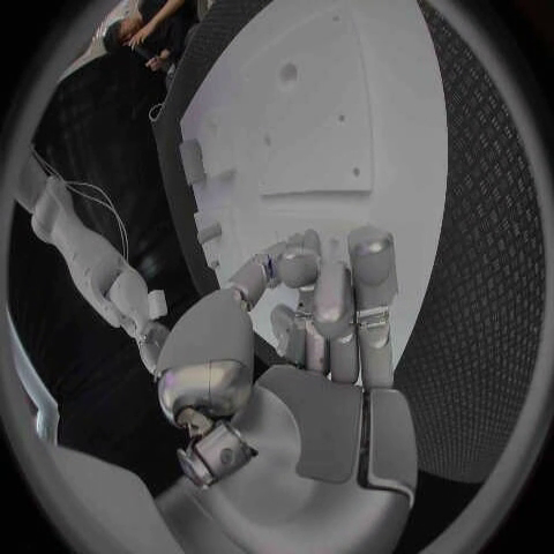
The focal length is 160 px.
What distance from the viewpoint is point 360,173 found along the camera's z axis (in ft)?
0.29

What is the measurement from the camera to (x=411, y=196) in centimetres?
7.6

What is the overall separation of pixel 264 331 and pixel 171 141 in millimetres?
435

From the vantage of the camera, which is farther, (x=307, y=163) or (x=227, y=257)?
(x=227, y=257)

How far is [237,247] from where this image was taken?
0.746 feet

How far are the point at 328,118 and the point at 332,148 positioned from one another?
0.02 m

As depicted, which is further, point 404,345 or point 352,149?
point 404,345

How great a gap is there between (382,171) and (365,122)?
1.10 inches

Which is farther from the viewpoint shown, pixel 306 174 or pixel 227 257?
pixel 227 257

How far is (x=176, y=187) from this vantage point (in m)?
0.36

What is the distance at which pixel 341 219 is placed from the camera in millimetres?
111

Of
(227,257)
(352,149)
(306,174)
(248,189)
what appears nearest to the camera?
(352,149)

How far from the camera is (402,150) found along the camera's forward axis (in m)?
0.07

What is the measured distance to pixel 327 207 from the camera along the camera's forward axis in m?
0.12

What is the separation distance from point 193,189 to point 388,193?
33.0 cm

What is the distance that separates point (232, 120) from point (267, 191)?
0.09 metres

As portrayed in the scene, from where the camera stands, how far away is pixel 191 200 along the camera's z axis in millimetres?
309

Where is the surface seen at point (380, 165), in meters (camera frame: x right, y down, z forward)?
(0.067, -0.060, 0.082)

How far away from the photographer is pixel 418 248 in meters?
0.08

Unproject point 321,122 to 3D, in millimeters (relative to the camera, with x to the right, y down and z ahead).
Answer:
(29, -88, 88)

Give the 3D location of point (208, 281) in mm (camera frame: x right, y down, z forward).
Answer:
(-225, 10, 458)

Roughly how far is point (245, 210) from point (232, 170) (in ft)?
0.14

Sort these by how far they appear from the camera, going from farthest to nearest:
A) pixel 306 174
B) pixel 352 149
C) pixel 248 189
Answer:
pixel 248 189, pixel 306 174, pixel 352 149
